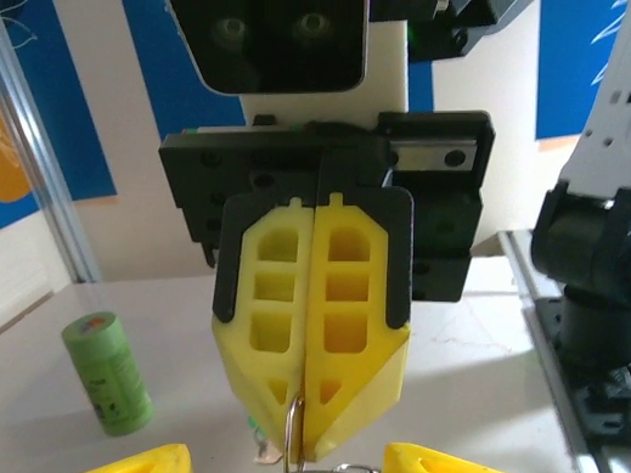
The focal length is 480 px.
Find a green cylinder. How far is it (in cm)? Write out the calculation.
Pixel: (95, 339)
Opposite edges: (85, 316), (135, 429)
Apparent span = √((135 - 85)² + (429 - 316)²) = 124 px
Actual span ≈ 11.4 cm
Distance from the camera = focal length · actual span / apparent span = 480 · 11.4 / 124 = 44.1 cm
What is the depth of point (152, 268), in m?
0.880
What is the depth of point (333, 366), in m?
0.114
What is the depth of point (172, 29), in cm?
68.1
